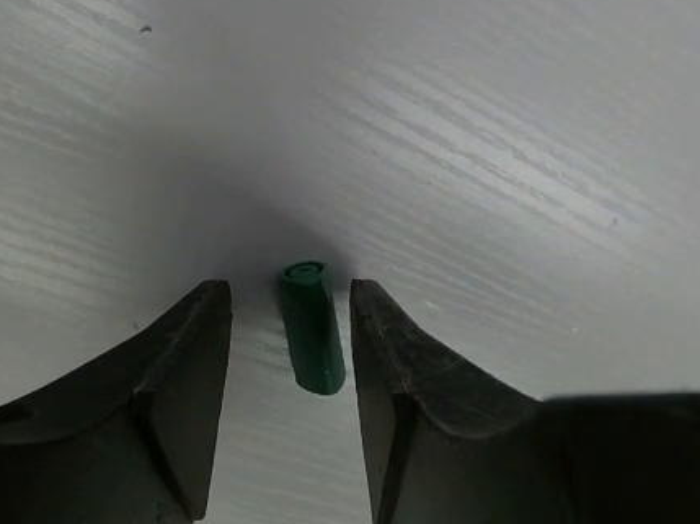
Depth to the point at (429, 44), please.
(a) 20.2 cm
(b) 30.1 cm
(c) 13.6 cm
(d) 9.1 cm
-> (c) 13.6 cm
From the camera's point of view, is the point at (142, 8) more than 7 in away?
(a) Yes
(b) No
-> (b) No
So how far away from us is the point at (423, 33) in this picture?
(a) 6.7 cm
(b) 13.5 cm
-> (b) 13.5 cm
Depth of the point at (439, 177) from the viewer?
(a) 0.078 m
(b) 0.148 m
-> (b) 0.148 m
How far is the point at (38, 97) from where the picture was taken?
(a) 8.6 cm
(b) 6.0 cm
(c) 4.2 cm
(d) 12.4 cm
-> (d) 12.4 cm
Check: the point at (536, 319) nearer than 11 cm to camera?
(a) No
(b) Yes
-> (a) No
